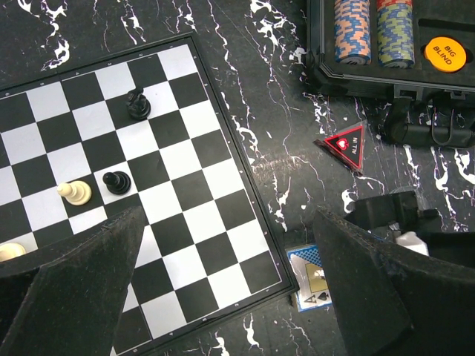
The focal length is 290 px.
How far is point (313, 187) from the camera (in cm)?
34.9
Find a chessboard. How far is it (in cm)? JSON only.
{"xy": [211, 262], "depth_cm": 30.2}
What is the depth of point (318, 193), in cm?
34.8
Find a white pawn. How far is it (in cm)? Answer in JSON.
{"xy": [76, 192], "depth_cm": 27.2}
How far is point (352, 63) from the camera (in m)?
0.321
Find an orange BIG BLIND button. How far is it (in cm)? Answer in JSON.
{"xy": [446, 53], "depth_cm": 35.0}
